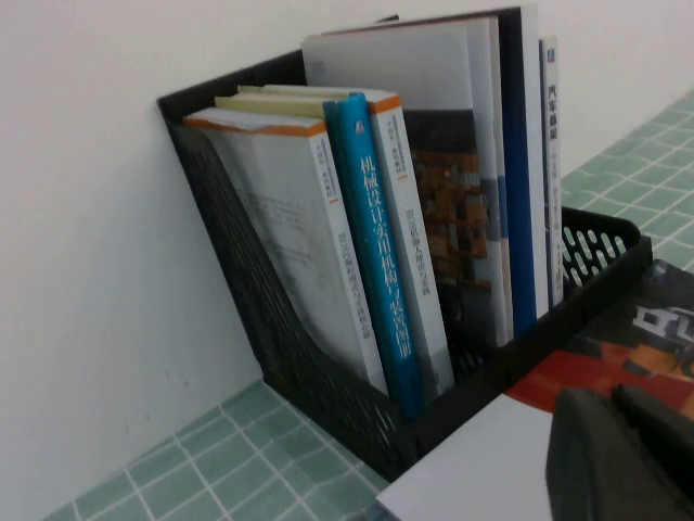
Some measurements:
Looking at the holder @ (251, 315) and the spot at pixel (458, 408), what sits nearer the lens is the spot at pixel (458, 408).
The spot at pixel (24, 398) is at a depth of 541 millimeters.
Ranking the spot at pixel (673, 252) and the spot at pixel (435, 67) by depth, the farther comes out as the spot at pixel (673, 252).
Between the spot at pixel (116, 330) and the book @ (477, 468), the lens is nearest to the book @ (477, 468).
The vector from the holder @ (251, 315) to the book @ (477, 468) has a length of 270 millimeters.
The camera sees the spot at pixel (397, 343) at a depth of 455 millimeters.
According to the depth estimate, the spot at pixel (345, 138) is 396 millimeters from the camera.
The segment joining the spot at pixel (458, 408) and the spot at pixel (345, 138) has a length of 190 millimeters.
